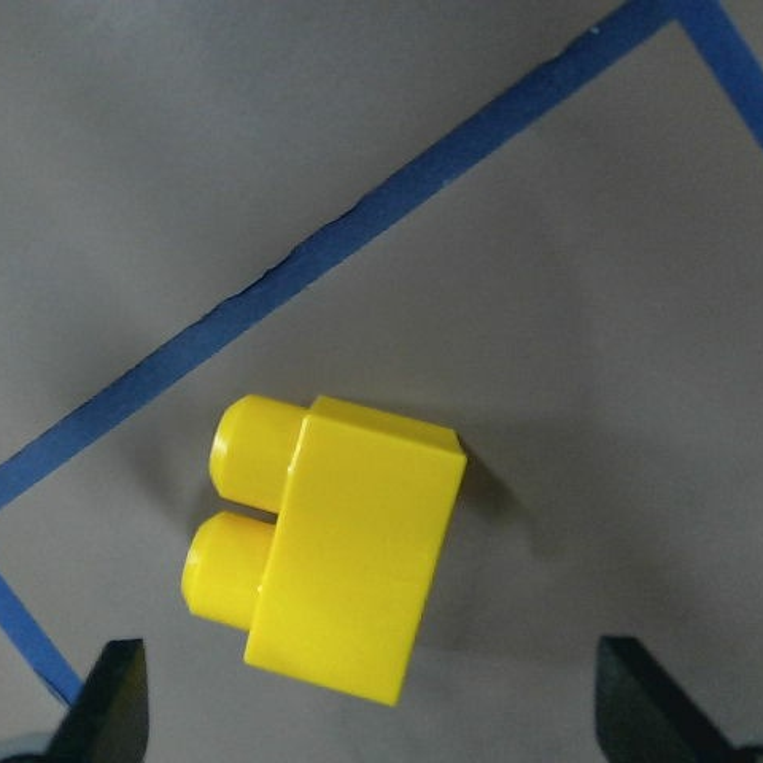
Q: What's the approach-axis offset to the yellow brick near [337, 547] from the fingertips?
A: 1.1 cm
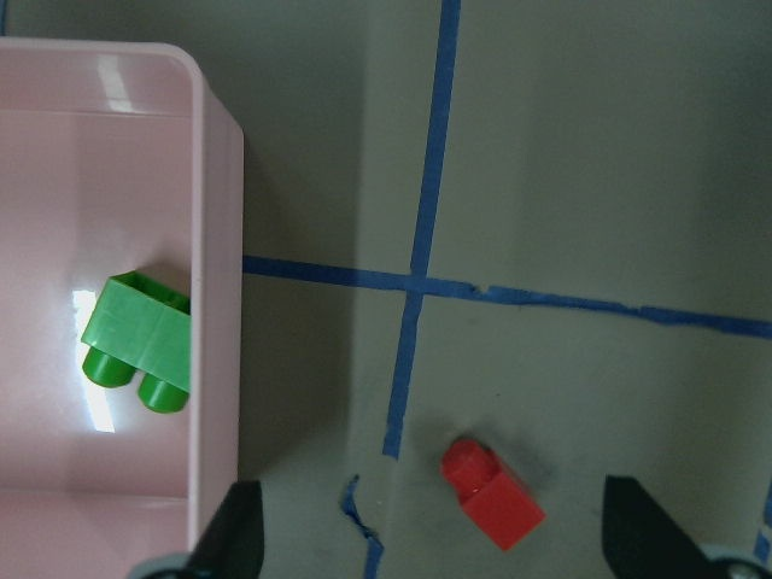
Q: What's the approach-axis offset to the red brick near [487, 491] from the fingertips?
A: 13.6 cm
